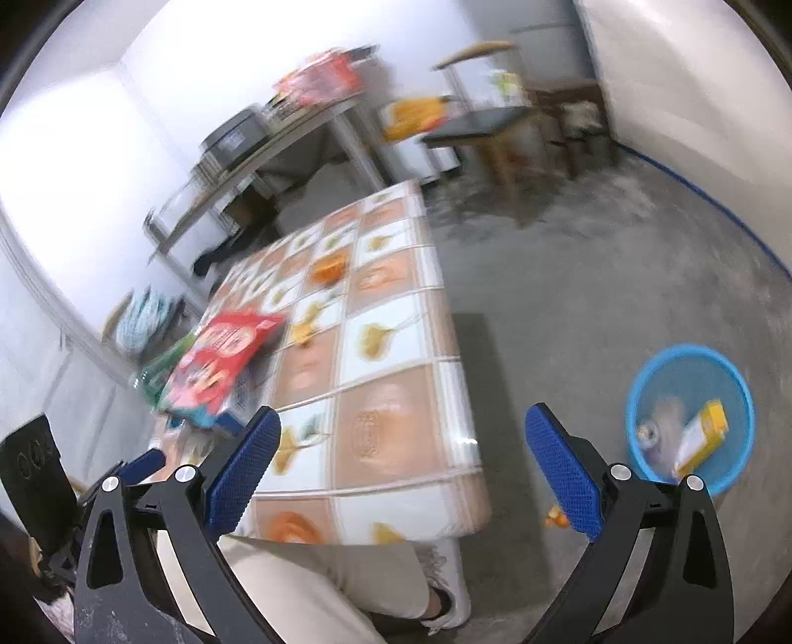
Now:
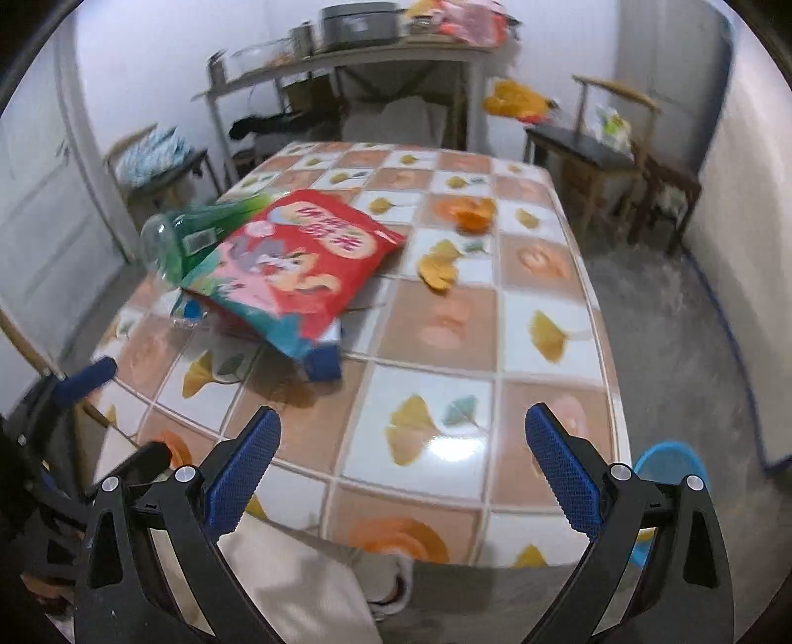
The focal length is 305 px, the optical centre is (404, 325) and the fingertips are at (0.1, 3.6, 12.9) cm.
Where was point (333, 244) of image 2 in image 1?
[227, 348]
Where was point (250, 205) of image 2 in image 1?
[185, 343]
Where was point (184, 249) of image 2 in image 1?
[152, 390]
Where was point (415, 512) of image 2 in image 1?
[293, 506]
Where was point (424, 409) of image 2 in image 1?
[289, 434]
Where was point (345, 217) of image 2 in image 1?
[240, 323]
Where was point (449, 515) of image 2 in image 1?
[311, 504]
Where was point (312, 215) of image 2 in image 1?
[216, 334]
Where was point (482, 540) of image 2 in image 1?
[336, 520]
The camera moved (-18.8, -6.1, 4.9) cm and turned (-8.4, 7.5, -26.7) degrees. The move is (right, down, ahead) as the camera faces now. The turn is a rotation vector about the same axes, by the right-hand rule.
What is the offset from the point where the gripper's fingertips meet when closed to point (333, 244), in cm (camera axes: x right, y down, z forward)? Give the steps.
Same point in image 1: (227, 348)
Lens distortion: too large to triangulate
Depth: about 25.4 cm
Right of the camera: about -6.2 cm
Down from the camera: about -7.1 cm
From the fingertips = (right, down, depth) - fingertips = (-6.2, -7.1, 25.4) - (0.1, 3.6, 12.9) = (-6.3, -10.7, 12.5) cm
Would closing now pinch that exact spot? no
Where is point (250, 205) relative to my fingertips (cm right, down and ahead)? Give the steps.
Same point in image 1: (185, 343)
Lens distortion: too large to triangulate
Depth: about 26.5 cm
Right of the camera: about -15.8 cm
Down from the camera: about -12.2 cm
From the fingertips = (right, down, depth) - fingertips = (-15.8, -12.2, 26.5) - (0.1, 3.6, 12.9) = (-15.9, -15.8, 13.6) cm
Would closing now pinch that exact spot? no
